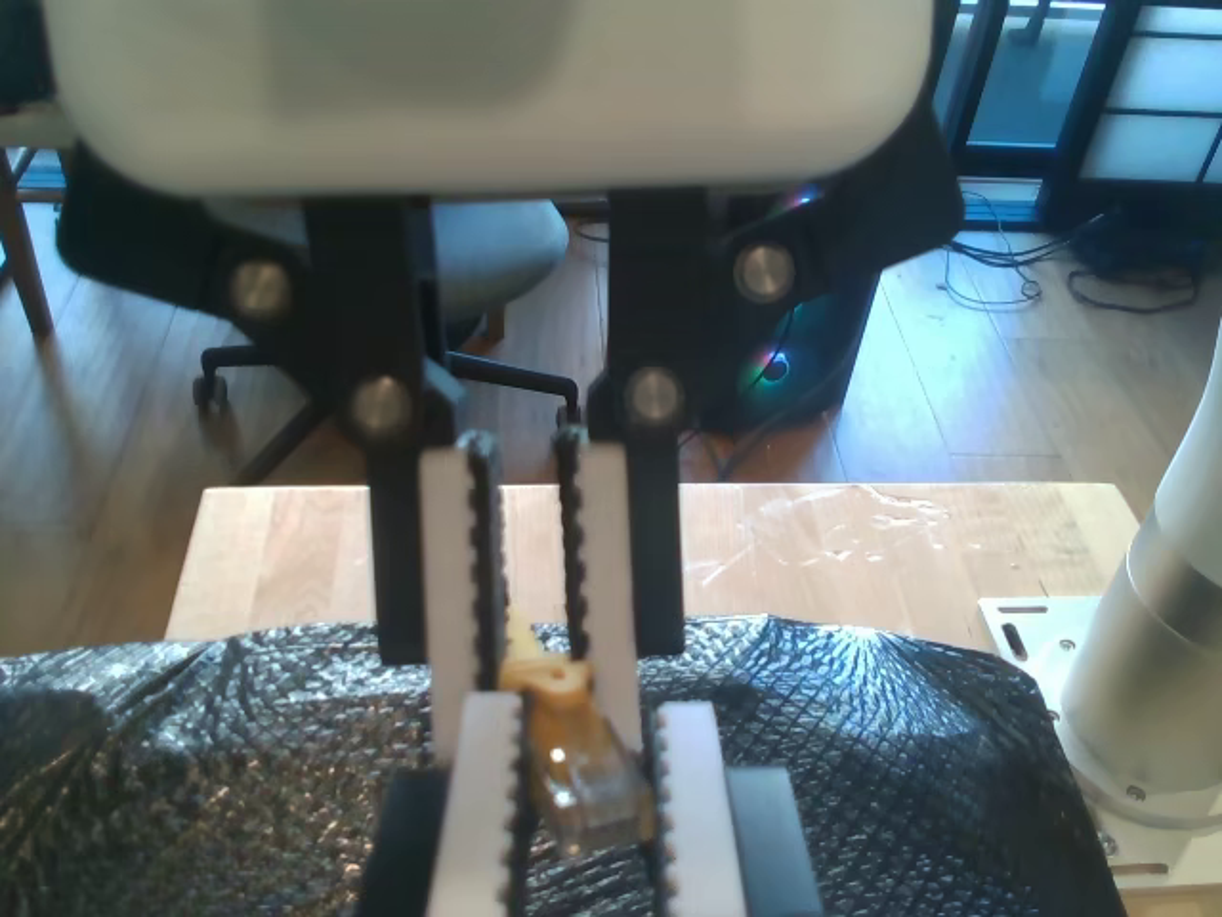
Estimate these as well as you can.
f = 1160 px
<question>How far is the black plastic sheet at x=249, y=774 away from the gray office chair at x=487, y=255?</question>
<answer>98.2cm</answer>
